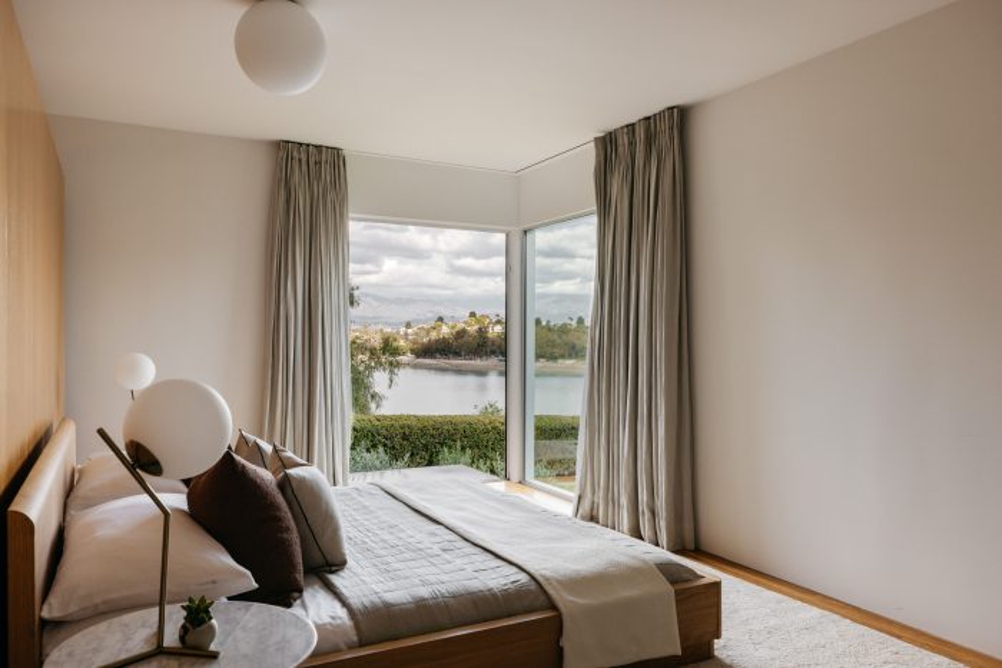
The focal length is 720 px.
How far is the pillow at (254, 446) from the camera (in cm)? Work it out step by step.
Edge pixels: (235, 441), (269, 458)
Actual size ≈ 14.7 cm
Size in pixels = √((269 − 235)² + (458 − 441)²) = 38 px
Depth = focal length × actual size ÷ size in pixels = 720 × 14.7 ÷ 38 = 278.5 cm
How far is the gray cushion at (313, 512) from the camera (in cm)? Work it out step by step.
Edge pixels: (299, 466), (332, 572)
Actual size ≈ 37.3 cm
Size in pixels = √((332 − 299)² + (572 − 466)²) = 111 px
Depth = focal length × actual size ÷ size in pixels = 720 × 37.3 ÷ 111 = 241.9 cm
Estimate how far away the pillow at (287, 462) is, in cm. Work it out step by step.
Edge pixels: (273, 443), (311, 466)
Actual size ≈ 16.4 cm
Size in pixels = √((311 − 273)² + (466 − 443)²) = 44 px
Depth = focal length × actual size ÷ size in pixels = 720 × 16.4 ÷ 44 = 268.4 cm
